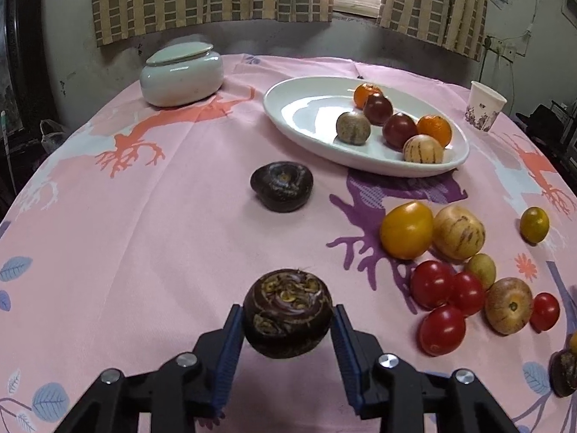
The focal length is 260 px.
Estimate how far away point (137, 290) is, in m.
0.154
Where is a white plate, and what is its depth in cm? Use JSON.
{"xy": [304, 107], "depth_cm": 31.1}
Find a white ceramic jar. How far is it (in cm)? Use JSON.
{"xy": [185, 72], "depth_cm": 29.7}
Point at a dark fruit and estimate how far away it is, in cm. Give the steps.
Position in the image: (287, 307)
Edges: (243, 313), (332, 313)
Size in the image = 332 - 243 = 89 px
Physical size ~ 3.8 cm
Depth = focal length * physical size / size in the image = 260 * 3.8 / 89 = 11.1 cm
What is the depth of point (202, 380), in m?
0.071
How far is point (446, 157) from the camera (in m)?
0.256
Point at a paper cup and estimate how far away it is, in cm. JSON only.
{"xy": [485, 103], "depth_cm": 29.6}
